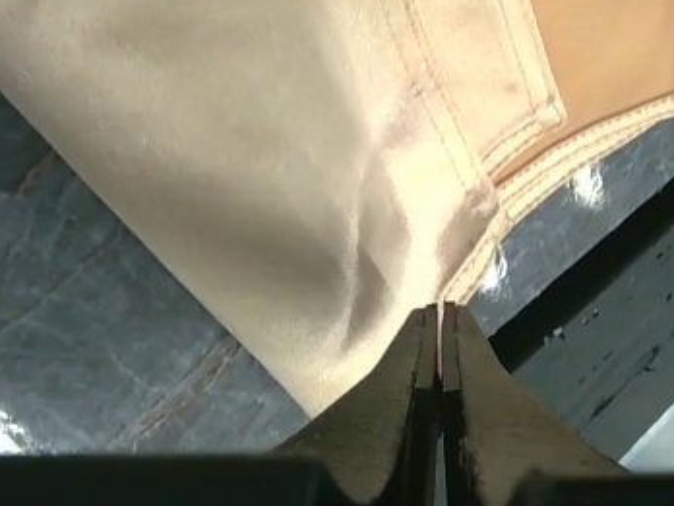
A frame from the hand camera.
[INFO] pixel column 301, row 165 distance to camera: 15 cm
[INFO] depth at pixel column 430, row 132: 16 cm
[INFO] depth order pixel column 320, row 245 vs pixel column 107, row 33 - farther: Pixel column 320, row 245
